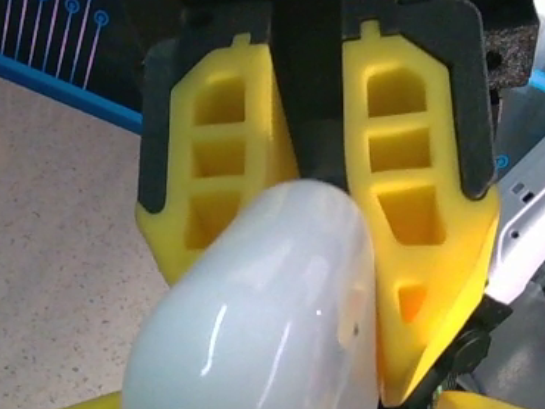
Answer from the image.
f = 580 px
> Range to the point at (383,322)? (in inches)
3.7
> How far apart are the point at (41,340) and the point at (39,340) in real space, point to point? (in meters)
0.002
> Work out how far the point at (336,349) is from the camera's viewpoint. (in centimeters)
6.3
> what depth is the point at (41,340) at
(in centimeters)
40.8
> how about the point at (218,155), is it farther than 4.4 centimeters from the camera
Yep
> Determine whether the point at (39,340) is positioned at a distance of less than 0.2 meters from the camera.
Nope
